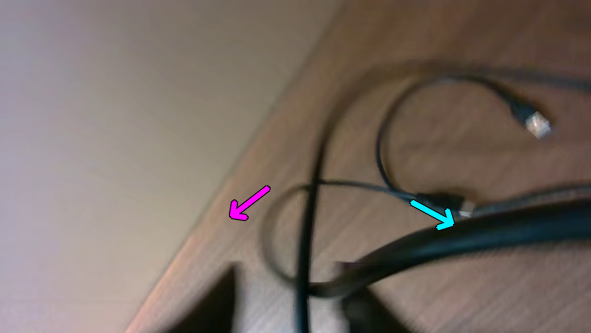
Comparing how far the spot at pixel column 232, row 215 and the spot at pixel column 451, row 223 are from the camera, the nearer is the spot at pixel column 451, row 223.
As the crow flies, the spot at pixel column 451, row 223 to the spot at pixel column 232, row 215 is 0.342 m.
